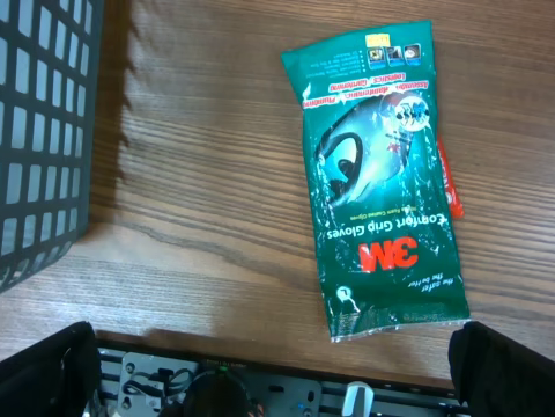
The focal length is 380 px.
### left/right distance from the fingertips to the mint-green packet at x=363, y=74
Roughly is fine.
0.07 m to the right

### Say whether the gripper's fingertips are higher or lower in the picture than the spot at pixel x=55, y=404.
higher

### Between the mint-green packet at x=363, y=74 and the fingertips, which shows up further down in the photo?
the fingertips

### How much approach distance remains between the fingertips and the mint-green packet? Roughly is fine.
roughly 0.29 m

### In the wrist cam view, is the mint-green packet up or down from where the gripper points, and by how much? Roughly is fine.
0.03 m up

